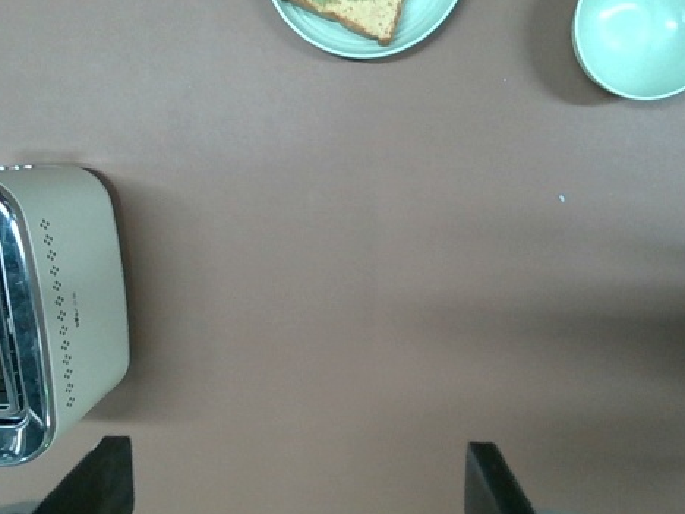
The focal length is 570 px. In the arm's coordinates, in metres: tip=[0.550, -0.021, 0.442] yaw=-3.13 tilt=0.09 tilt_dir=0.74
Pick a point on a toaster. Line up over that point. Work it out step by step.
Toaster: pixel (13, 245)
Spot straight below the gripper: (353, 255)
Error right in the picture ≈ -0.257 m
Error up in the picture ≈ 0.037 m
Picture right, in the arm's axes = (cos(yaw), sin(yaw)) = (cos(-3.13), sin(-3.13)) = (-1.000, -0.012)
Picture up, in the arm's axes = (-sin(yaw), cos(yaw)) = (0.012, -1.000)
Move = error right × picture right + error up × picture up = -0.257 × (-1.000, -0.012) + 0.037 × (0.012, -1.000) = (0.257, -0.034) m
Target = tip + move = (0.550, -0.021) + (0.257, -0.034) = (0.807, -0.055) m
Distance to move = √(0.257² + (-0.034)²) = 0.259 m
Already lined up (within 0.02 m)? 0.259 ≥ 0.02, so no
